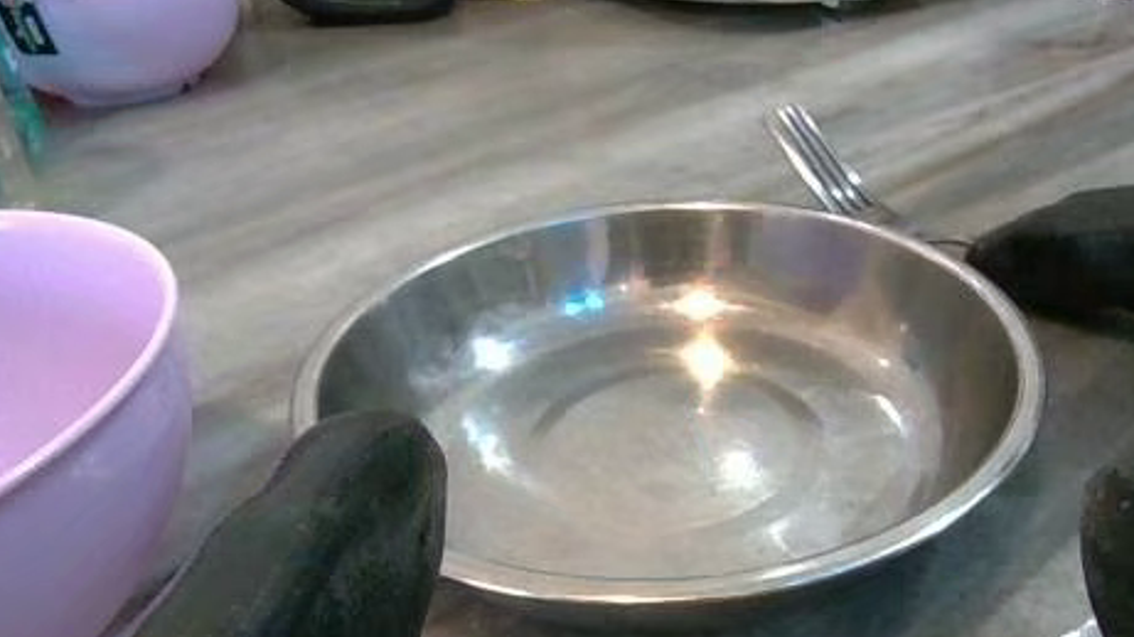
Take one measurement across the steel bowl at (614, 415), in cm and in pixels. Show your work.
True span ≈ 15.0 cm
Edges: (293, 415), (1039, 415)
Apparent span = 1039 - 293 = 746 px
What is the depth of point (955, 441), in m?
0.227
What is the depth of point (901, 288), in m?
0.259
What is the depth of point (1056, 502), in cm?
22.0
